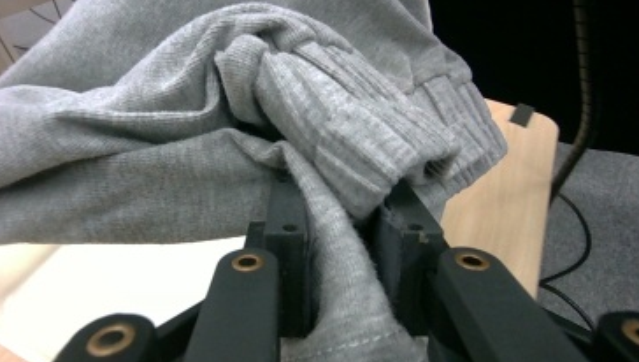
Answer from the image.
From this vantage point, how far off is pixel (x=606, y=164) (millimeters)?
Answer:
1369 millimeters
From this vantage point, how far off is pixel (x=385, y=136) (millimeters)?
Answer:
93 millimeters
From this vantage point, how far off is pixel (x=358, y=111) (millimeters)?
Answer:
94 millimeters
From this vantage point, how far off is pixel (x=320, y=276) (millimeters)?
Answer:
85 millimeters
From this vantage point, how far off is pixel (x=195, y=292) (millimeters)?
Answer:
303 millimeters
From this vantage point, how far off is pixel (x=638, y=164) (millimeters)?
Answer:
1378 millimeters
